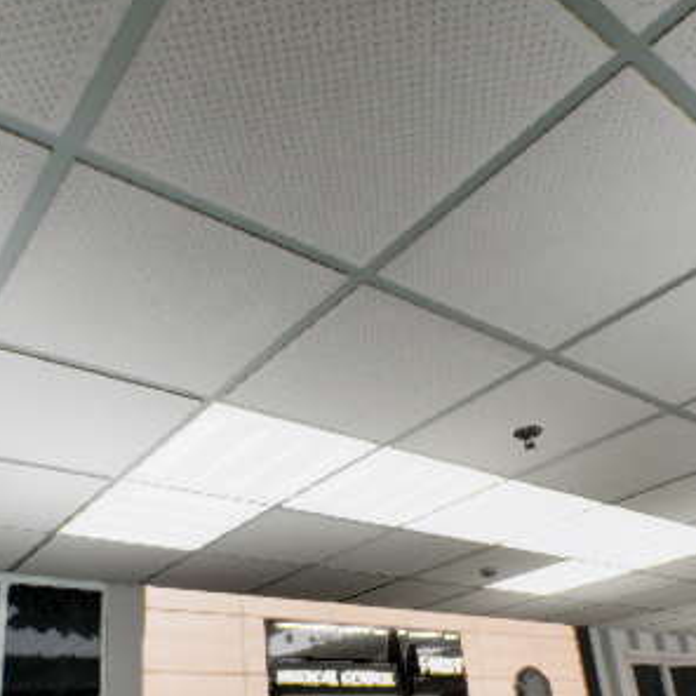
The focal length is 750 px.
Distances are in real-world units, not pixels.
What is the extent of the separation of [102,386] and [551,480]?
8.92 feet

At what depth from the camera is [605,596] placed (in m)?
7.62

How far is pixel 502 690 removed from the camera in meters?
7.74

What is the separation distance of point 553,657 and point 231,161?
26.7ft

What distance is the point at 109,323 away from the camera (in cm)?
270

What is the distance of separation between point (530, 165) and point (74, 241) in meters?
1.35

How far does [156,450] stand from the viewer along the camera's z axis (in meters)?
3.64

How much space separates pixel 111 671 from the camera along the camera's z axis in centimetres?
520

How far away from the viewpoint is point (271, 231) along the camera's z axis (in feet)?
7.92

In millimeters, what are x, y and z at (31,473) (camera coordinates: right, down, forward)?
(-1610, 657, 3706)

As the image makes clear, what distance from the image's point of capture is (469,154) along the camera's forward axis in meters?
2.22

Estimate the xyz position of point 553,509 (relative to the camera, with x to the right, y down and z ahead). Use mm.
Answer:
(1367, 1108, 4959)

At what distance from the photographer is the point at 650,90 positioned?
6.92 feet

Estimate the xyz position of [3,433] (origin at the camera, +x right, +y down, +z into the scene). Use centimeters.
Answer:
(-156, 41, 332)

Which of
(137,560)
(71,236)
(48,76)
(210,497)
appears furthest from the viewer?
(137,560)

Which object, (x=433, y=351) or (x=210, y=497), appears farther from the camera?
(x=210, y=497)

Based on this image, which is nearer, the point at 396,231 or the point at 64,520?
the point at 396,231

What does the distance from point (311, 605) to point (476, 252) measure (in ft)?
16.3

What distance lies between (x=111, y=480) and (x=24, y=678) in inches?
83.4

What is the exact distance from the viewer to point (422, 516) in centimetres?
488

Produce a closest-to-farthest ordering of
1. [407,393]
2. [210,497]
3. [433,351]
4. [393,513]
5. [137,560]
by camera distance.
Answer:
[433,351] → [407,393] → [210,497] → [393,513] → [137,560]

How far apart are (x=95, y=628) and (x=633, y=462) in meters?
3.98

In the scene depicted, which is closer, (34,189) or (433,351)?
(34,189)
